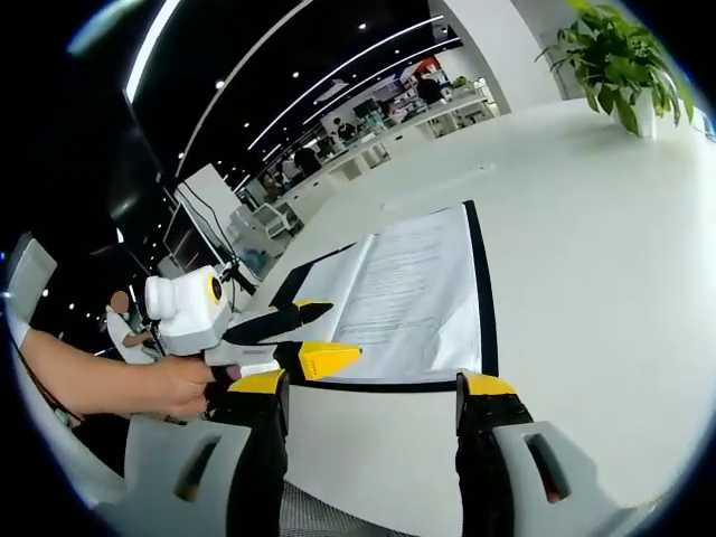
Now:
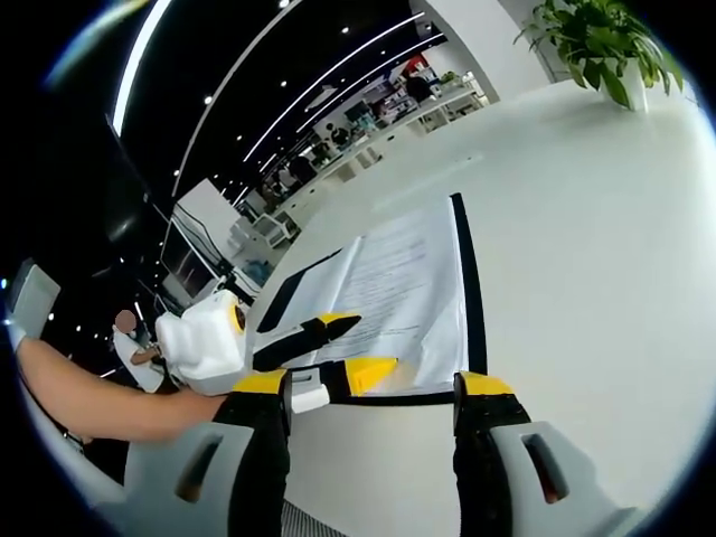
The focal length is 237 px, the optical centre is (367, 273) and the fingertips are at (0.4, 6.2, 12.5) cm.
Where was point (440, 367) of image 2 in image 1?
[458, 355]
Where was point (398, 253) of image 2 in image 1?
[413, 252]
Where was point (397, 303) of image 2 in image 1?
[411, 299]
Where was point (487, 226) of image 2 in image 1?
[500, 232]
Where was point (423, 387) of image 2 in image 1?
[440, 373]
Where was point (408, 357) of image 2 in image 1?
[424, 346]
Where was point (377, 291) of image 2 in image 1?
[391, 285]
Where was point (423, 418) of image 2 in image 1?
[437, 403]
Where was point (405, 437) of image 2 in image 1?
[419, 421]
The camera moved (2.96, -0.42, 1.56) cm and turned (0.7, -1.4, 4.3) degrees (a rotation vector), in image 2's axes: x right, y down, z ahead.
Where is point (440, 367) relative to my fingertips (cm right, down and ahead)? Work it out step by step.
Match in image 1: (458, 355)
Lens distortion: too large to triangulate
Estimated depth ≈ 16.4 cm
Right of the camera ≈ 5.5 cm
Down from the camera ≈ 7.2 cm
Offset = (right, down, depth) - fingertips = (5.5, 7.2, 16.4) - (0.4, 6.2, 12.5) = (5.1, 1.0, 3.9) cm
Between the fingers? no
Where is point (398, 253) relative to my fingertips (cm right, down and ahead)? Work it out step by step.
Match in image 1: (413, 252)
Lens distortion: small
With the camera's turn undone = (413, 252) rotated by (-0.7, 1.4, -4.3) degrees = (417, 251)
Disparity in x = 417 - 398 = 19 px
Pixels from centre = 417 - 367 = 50 px
Depth = (focal length * move right - pixels from centre * move ahead) / disparity = (237 * 2.96 - 50 * 1.56) / 19 = (701.52 - 78) / 19 = 623.52 / 19 = 32.8 cm
Right of the camera = (x - centre x) * depth / focal length = (398 - 367) * 32.8 / 237 = 4.3 cm
Down from the camera = (y - centre y) * depth / focal length = (253 - 273) * 32.8 / 237 = -2.8 cm
Offset = (right, down, depth) - fingertips = (4.3, -2.8, 32.8) - (0.4, 6.2, 12.5) = (3.9, -9.0, 20.3) cm
Between the fingers? no
